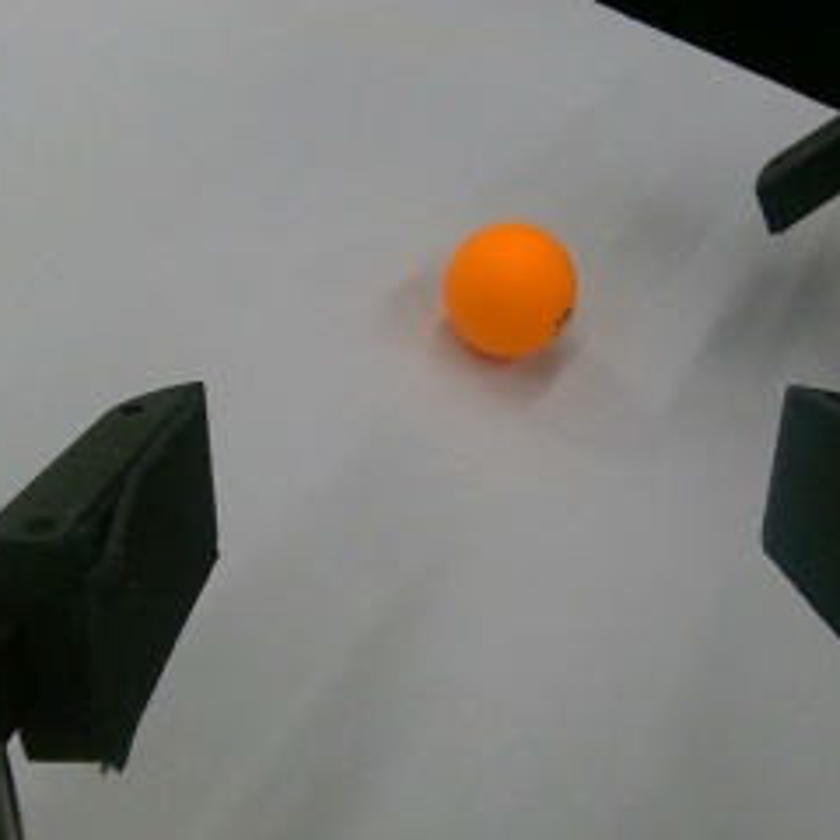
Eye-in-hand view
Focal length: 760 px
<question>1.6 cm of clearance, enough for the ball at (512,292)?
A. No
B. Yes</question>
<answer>A</answer>
